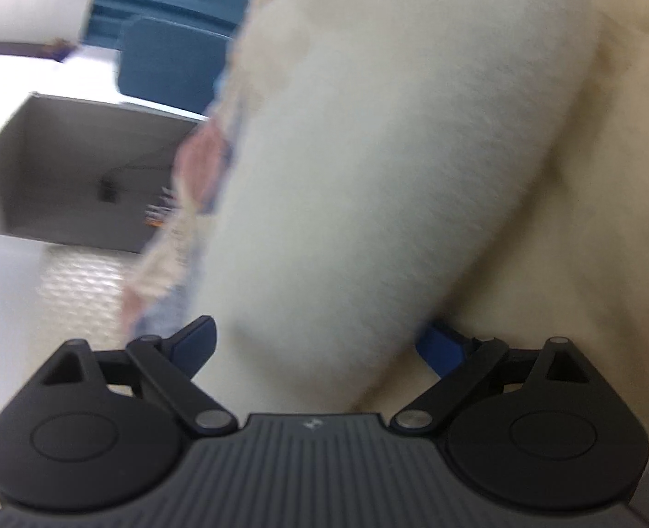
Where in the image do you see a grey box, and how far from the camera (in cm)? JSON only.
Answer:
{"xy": [78, 166], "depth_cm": 126.1}

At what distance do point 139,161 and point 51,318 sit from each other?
82.0 centimetres

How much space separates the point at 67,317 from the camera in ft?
3.117

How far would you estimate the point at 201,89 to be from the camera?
1221mm

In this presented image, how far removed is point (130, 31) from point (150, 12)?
2.547 feet

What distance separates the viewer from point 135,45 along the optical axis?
99.9 cm

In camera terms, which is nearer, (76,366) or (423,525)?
(423,525)

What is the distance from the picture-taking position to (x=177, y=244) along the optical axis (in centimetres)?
82.1

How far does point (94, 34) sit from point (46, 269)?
4.887 feet

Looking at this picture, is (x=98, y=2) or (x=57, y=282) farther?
(x=98, y=2)

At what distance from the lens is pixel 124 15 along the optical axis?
1365mm

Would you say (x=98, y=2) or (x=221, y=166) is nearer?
(x=221, y=166)

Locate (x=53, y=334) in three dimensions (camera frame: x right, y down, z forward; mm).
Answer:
(-924, 263, 889)

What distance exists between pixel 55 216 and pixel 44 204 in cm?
9.8

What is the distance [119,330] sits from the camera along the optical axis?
1023mm

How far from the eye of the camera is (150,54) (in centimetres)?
104.6

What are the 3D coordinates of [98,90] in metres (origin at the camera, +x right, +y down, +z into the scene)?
(-1.011, -0.761, 1.141)

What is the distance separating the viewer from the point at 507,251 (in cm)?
10.9
